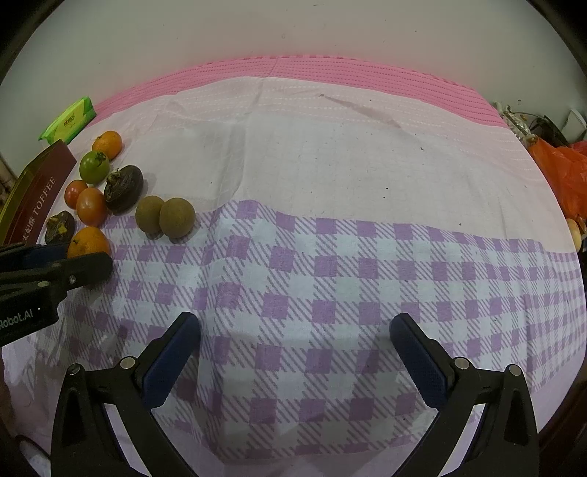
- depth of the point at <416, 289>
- about 4.6in
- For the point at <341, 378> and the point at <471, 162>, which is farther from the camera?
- the point at <471, 162>
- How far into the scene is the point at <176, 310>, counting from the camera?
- about 4.5in
